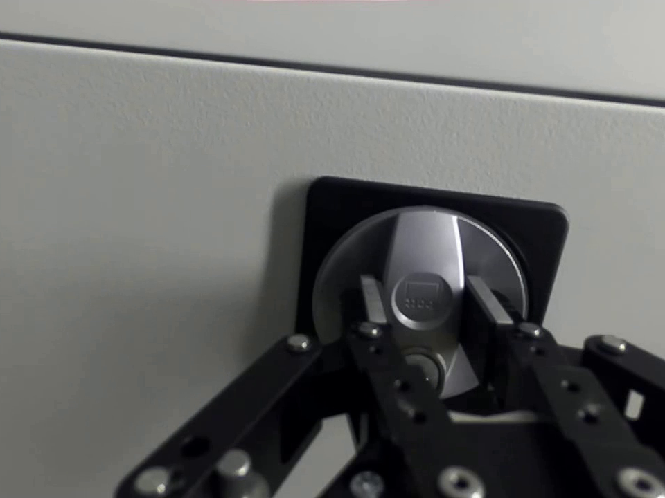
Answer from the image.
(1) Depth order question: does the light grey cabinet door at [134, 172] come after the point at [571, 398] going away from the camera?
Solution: yes
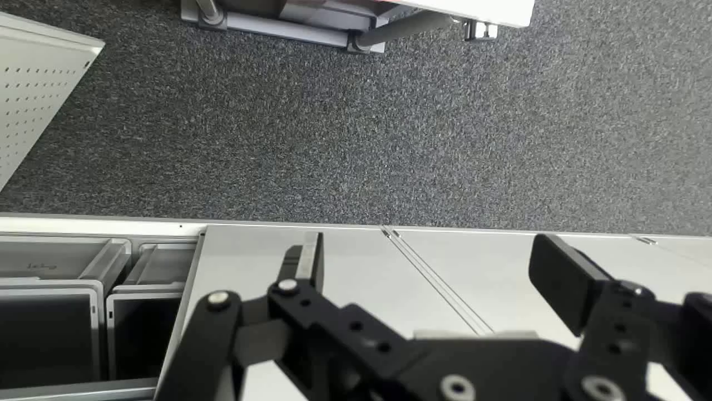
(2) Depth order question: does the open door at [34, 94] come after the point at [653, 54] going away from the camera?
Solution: no
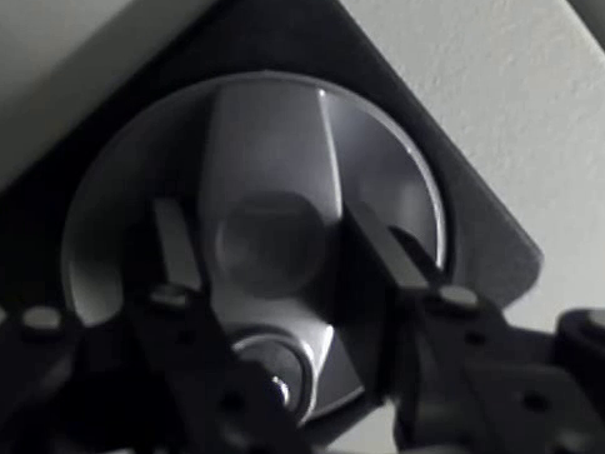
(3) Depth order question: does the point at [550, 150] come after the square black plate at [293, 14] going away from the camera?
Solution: yes
